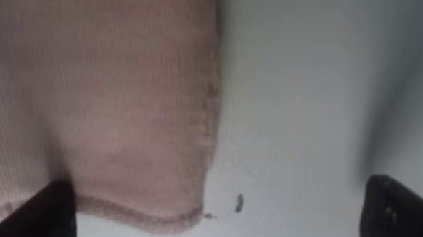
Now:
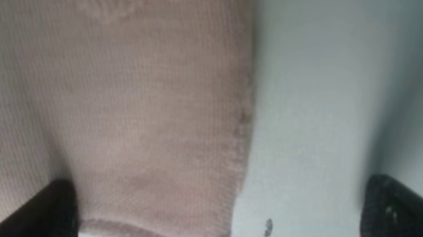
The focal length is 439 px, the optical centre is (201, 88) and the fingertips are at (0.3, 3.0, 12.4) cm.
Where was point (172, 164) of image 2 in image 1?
[141, 140]
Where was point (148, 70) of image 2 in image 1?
[111, 46]
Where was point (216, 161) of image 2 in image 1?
[185, 136]
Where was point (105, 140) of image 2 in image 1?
[71, 117]
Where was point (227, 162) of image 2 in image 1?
[196, 137]
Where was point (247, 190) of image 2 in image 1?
[218, 165]
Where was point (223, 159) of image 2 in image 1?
[191, 133]
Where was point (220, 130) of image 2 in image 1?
[187, 104]
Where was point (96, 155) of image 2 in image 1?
[63, 132]
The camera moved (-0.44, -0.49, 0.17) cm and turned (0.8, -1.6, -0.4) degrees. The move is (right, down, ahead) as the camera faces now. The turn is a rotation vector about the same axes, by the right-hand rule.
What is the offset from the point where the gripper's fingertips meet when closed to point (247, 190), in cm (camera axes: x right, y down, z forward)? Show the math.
Same point in image 1: (218, 165)
Lens distortion: small
Corrected for the turn = (218, 165) rotated by (-0.8, 1.6, 0.4) degrees = (230, 172)
Shift in y = 172 - 190 = -18 px
Pixels from centre = 172 - 88 = 84 px
Depth = (focal length · move down - pixels from centre · move ahead) / shift = (439 · (-0.49) - 84 · 0.17) / (-18) = (-215.11 - 14.28) / (-18) = -229.39 / (-18) = 12.7 cm
Right of the camera = (x - centre x) · depth / focal length = (247 - 201) · 12.7 / 439 = 1.3 cm
Down from the camera = (y - centre y) · depth / focal length = (190 - 88) · 12.7 / 439 = 3.0 cm
From the fingertips = (right, down, depth) - fingertips = (1.3, 3.0, 12.7) - (0.3, 3.0, 12.4) = (1.0, 0.0, 0.3) cm
Would the fingertips close on that exact spot? yes
